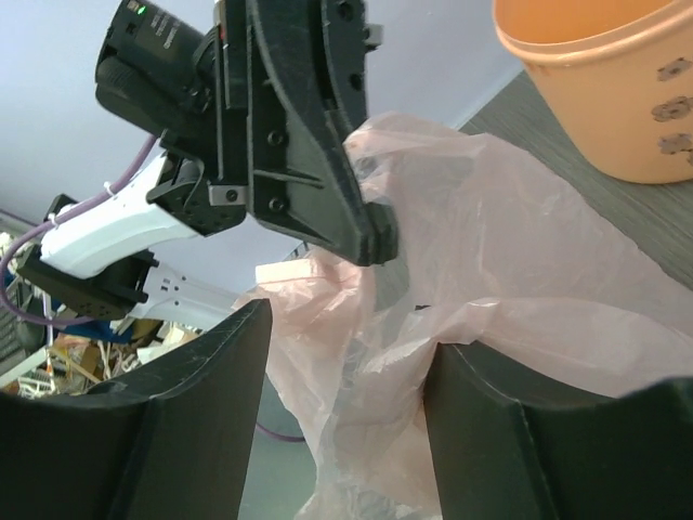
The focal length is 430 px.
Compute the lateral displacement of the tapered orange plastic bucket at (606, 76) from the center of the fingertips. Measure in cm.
Right: 21.9 cm.

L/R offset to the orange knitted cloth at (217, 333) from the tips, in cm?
Not in the image.

